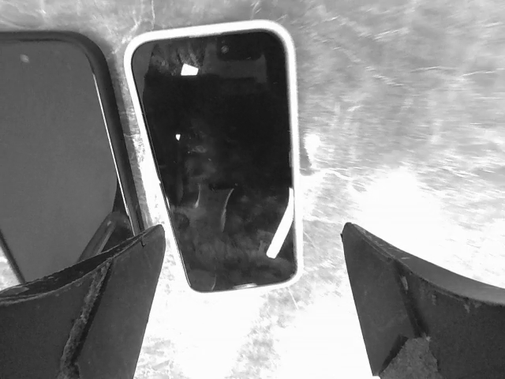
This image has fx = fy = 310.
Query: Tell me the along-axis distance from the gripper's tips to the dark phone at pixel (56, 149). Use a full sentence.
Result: Depth-wise, along the approach, the dark phone at pixel (56, 149) lies in front of the fingers by 2.8 centimeters.
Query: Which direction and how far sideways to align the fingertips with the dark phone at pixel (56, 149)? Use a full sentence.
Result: The sideways correction needed to align the end effector with the dark phone at pixel (56, 149) is 9.4 centimeters to the left.
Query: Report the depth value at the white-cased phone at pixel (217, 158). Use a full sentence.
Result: In camera coordinates, the white-cased phone at pixel (217, 158) has a depth of 15.8 centimeters.
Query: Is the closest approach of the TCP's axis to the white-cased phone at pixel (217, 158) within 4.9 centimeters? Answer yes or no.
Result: yes
